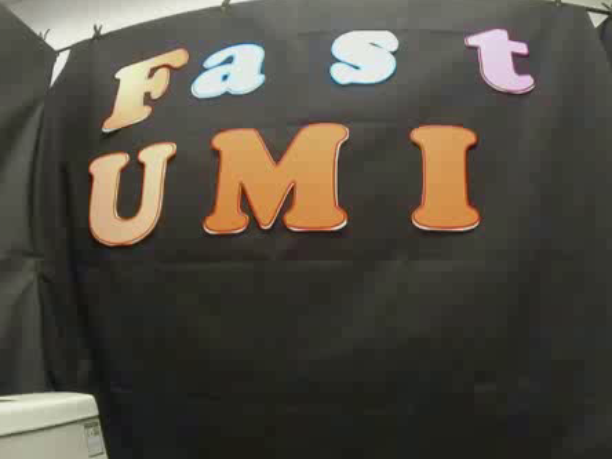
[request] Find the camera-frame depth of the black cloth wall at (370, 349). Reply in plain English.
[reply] It's 1.12 meters away.
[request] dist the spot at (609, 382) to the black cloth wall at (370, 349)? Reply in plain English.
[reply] Looks like 0.67 meters.
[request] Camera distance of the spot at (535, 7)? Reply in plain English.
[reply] Roughly 1.27 meters from the viewpoint.
